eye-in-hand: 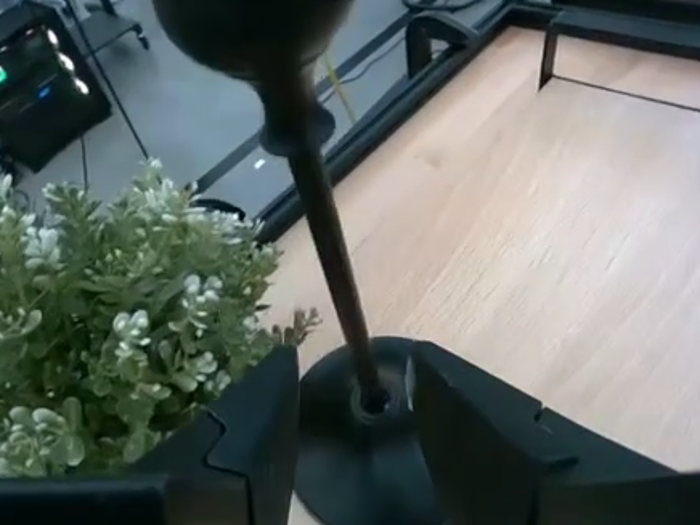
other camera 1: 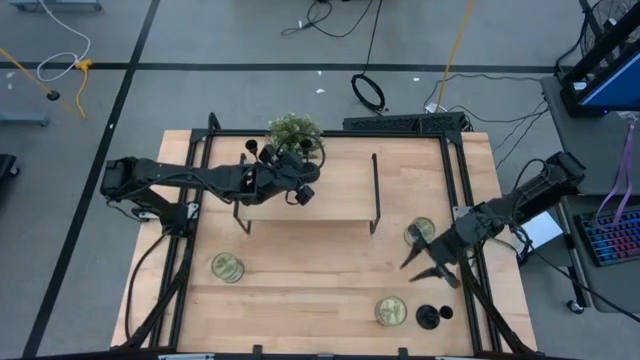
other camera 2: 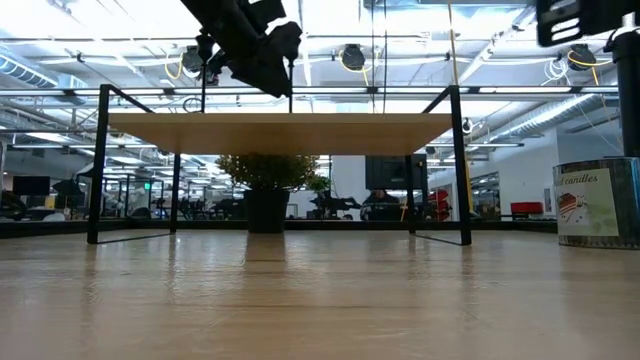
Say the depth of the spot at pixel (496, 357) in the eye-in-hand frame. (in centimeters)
Approximately 19.1 cm.
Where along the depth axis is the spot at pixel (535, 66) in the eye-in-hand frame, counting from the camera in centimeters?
I'd say 52.8 cm.
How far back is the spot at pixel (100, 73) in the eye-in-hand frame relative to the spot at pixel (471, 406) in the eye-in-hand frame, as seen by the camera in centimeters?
Something like 236.5 cm.
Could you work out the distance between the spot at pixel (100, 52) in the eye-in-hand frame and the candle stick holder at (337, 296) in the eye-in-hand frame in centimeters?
303.9 cm
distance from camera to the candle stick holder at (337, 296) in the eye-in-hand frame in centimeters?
Around 10.8 cm.
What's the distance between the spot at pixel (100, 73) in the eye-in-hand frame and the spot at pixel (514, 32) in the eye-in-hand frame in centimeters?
About 243.1 cm.
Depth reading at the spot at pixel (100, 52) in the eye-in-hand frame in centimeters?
Roughly 261.5 cm from the viewpoint.
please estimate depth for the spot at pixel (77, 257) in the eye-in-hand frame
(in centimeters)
Somewhere near 17.4 cm.
